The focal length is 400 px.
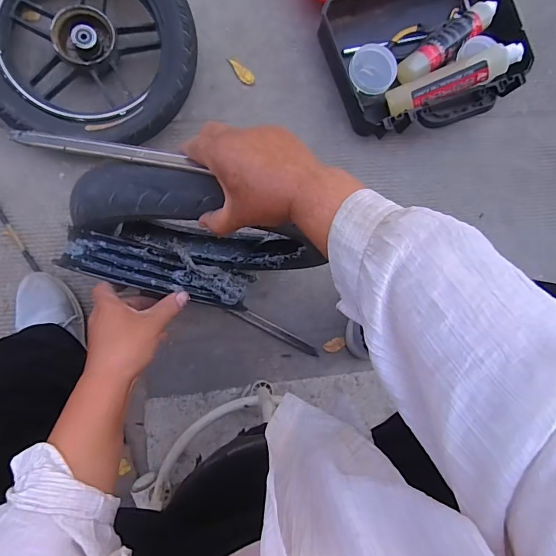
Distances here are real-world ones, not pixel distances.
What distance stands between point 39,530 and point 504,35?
1019 mm

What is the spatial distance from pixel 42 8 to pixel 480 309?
2.683 feet

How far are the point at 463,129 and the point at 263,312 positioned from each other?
0.541 m

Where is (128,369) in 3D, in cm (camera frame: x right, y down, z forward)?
(-13.5, 8.2, 35.8)

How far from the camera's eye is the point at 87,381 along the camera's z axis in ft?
1.144

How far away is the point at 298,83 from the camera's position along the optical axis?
2.477ft

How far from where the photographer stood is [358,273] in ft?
0.888

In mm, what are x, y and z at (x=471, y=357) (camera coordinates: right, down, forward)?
(106, 44, 219)

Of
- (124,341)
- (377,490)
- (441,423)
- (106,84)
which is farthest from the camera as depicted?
(106,84)

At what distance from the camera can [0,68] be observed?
61.4 cm

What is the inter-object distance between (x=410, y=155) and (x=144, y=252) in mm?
577

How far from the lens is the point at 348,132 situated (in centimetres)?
77.4

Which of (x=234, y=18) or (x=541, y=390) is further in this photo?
(x=234, y=18)

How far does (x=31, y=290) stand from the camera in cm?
62.8

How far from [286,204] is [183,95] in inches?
17.89

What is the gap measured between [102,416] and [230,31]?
716 mm

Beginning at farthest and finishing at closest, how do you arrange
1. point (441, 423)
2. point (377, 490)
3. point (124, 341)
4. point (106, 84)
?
1. point (106, 84)
2. point (124, 341)
3. point (377, 490)
4. point (441, 423)

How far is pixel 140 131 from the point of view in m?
0.635

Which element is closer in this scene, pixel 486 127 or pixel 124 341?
pixel 124 341

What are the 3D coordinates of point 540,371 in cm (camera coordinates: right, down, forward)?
(13.6, 4.8, 20.6)

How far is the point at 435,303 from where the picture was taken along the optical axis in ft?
0.773

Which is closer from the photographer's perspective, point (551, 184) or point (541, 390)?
point (541, 390)

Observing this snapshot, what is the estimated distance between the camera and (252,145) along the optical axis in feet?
1.049
